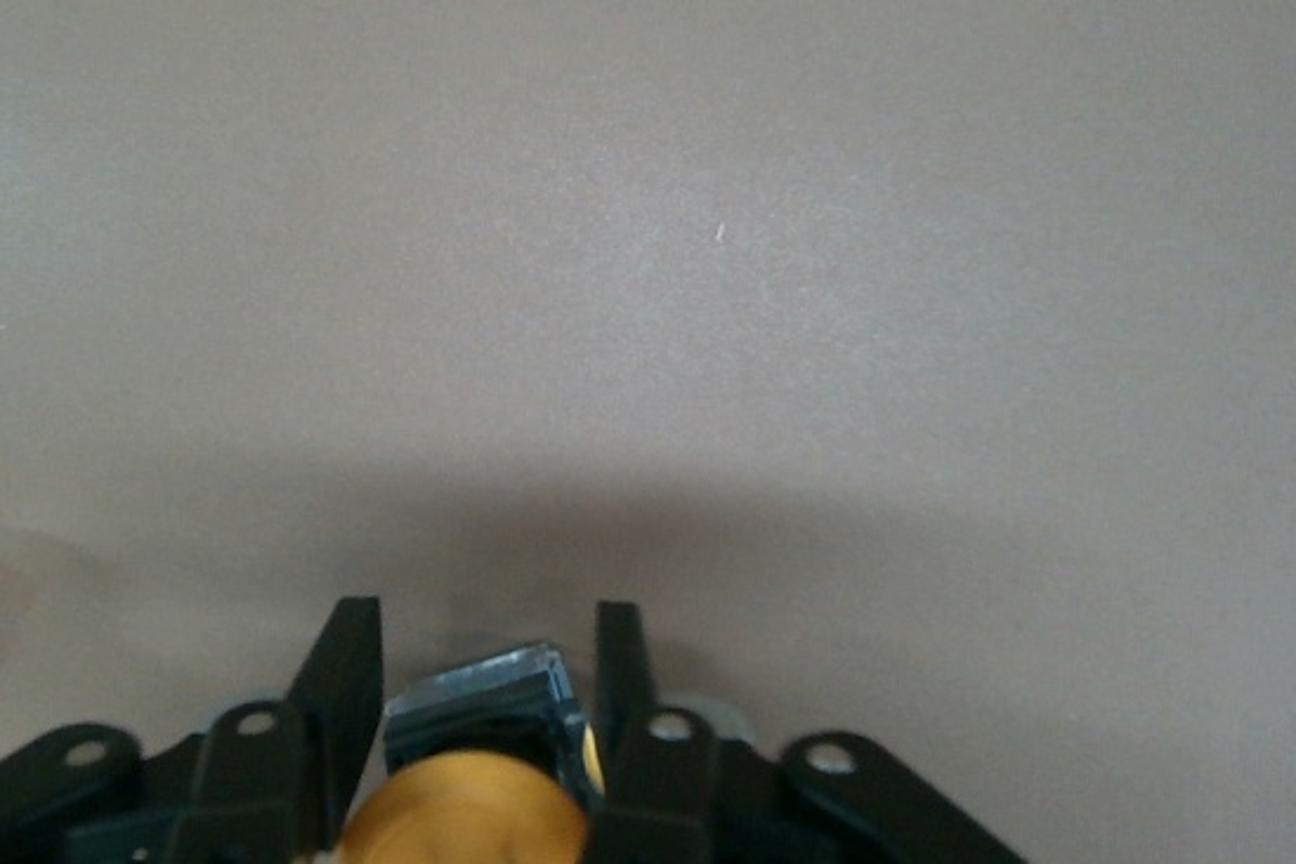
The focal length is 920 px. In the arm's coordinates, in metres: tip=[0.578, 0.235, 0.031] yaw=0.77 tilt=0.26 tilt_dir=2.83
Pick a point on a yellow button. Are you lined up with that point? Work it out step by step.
Yellow button: at (466, 829)
Where the gripper would land: (524, 613)
Gap right in the image: about 0.003 m
Gap up in the image: about -0.016 m
Image right, in the arm's axes = (cos(yaw), sin(yaw)) = (cos(0.77), sin(0.77)) = (0.718, 0.696)
Image up, in the arm's axes = (-sin(yaw), cos(yaw)) = (-0.696, 0.718)
Move = gap right * image right + gap up * image up = 0.003 * (0.718, 0.696) + (-0.016) * (-0.696, 0.718) = (0.013, -0.009) m
New position = tip + move = (0.578, 0.235) + (0.013, -0.009) = (0.591, 0.226) m
Distance to move = sqrt(0.013^2 + (-0.009)^2) = 0.016 m
Lined up (within 0.02 m)? 0.016 < 0.02, so yes
